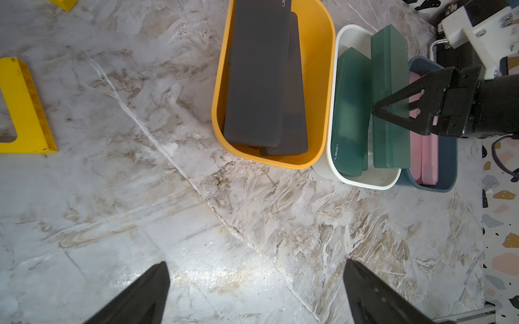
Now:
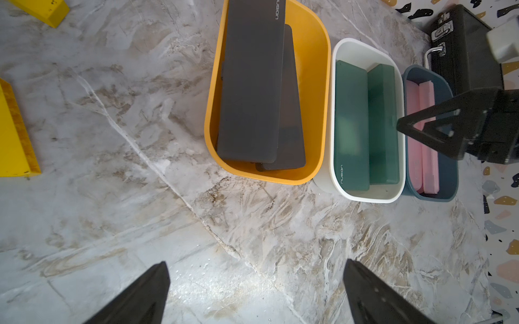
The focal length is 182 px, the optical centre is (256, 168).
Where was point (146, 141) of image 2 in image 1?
[155, 124]
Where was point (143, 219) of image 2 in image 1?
[152, 198]
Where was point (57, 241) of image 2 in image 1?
[72, 215]
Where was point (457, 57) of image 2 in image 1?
[462, 49]
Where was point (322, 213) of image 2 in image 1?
[322, 200]
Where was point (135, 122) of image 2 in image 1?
[144, 105]
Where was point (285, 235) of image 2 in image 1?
[286, 220]
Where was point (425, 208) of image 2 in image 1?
[423, 200]
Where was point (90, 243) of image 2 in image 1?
[103, 219]
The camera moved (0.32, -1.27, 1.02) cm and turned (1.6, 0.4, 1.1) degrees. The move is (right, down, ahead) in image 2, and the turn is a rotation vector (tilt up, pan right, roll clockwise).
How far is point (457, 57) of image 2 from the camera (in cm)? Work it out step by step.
Same point in image 1: (462, 49)
Lens distortion: small, but non-square pixels can throw off triangulation
Depth by eye ≈ 43.5 cm
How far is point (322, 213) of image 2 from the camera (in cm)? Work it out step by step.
Same point in image 1: (322, 200)
Lens distortion: small
With the camera's turn undone = (322, 200) rotated by (-1.6, -0.4, -1.1) degrees = (322, 204)
Parallax in y = 204 - 213 = -9 px, too small to triangulate
Depth by eye ≈ 31.9 cm
